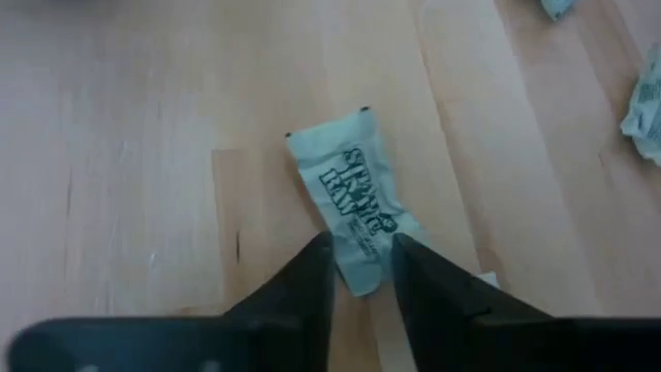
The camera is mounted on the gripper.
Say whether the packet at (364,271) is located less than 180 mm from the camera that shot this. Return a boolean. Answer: True
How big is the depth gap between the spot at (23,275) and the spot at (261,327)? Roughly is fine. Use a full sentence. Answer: The extra depth of the spot at (23,275) over the spot at (261,327) is 50 mm.
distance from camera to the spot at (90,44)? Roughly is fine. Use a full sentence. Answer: Measured from the camera, the spot at (90,44) is 103 mm away.
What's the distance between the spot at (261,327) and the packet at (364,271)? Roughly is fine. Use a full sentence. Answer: Going straight from the spot at (261,327) to the packet at (364,271) covers 69 mm.
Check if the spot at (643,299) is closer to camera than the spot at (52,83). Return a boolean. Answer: False
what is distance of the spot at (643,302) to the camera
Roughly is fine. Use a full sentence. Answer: The spot at (643,302) lies at roughly 125 mm from the camera.
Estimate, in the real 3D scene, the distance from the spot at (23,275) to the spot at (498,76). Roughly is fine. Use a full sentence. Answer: The spot at (498,76) lies at a distance from the spot at (23,275) of about 171 mm.
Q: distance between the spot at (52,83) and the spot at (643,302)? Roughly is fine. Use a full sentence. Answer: A string stretched from the spot at (52,83) to the spot at (643,302) would measure 216 mm.
